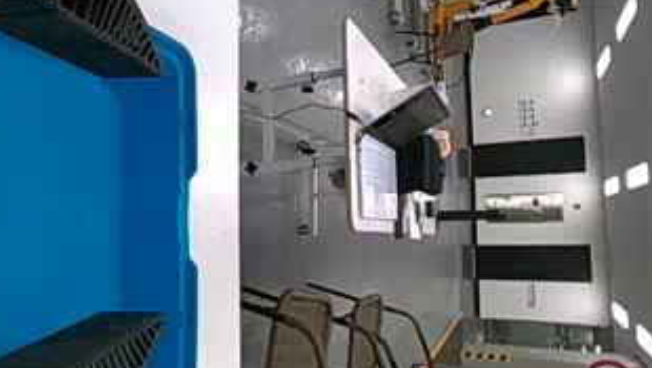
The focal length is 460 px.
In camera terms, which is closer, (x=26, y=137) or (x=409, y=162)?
(x=26, y=137)

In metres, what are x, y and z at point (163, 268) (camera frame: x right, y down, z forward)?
(-0.148, 0.077, 0.414)

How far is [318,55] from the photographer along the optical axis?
2.833 m

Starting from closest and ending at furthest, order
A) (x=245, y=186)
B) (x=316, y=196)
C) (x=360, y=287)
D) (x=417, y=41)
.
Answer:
(x=245, y=186) → (x=316, y=196) → (x=360, y=287) → (x=417, y=41)

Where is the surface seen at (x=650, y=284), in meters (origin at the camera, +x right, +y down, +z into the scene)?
(4.052, 1.261, 5.617)

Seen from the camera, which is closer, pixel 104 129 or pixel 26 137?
pixel 26 137

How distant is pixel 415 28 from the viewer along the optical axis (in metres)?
5.346

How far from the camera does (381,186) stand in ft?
4.689

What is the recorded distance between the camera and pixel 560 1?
5533mm

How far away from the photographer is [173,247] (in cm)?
41.3

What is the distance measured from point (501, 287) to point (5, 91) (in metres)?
8.657

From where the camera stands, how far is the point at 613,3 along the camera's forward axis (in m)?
6.611

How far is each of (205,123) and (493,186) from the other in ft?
26.799

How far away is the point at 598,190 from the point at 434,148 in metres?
7.284

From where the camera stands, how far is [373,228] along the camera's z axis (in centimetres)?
134.1

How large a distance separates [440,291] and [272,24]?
5.121m

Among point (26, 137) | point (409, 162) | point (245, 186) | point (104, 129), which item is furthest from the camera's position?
point (245, 186)

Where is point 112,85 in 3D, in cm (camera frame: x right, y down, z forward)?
(-20.1, -9.3, 43.0)

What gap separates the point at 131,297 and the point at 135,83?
0.663 ft

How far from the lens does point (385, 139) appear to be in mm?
1438

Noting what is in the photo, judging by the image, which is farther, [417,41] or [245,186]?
[417,41]

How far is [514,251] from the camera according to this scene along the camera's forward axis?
8013 millimetres

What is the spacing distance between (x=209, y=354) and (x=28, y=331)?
24.3 cm
